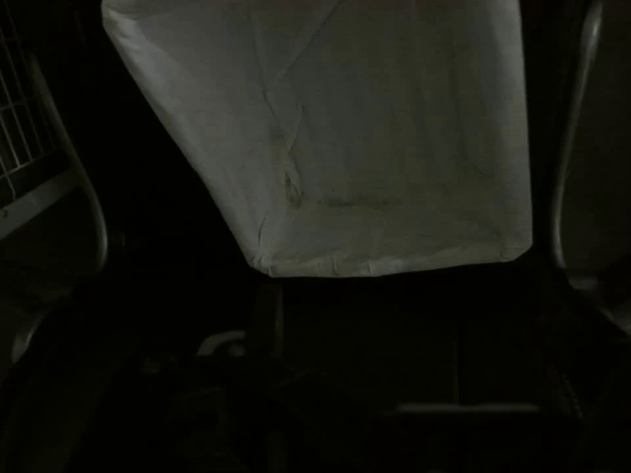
What distance is the spot at <568, 47> from the camera at? Report lengths in mm.
426 mm
What distance is the spot at <398, 318> from the camera at? Report lengths in mm.
583 mm
What distance is the spot at <350, 147> from the camera at? Report lengths in mm.
507 mm
What distance is the spot at <229, 113> from the camera at? Report lengths in mm.
476 mm
What distance is the spot at <420, 264> from the camera at? Report lengths in mm.
486 mm
What distance is the spot at <434, 232> from the camera at? Report lengths in mm.
500 mm
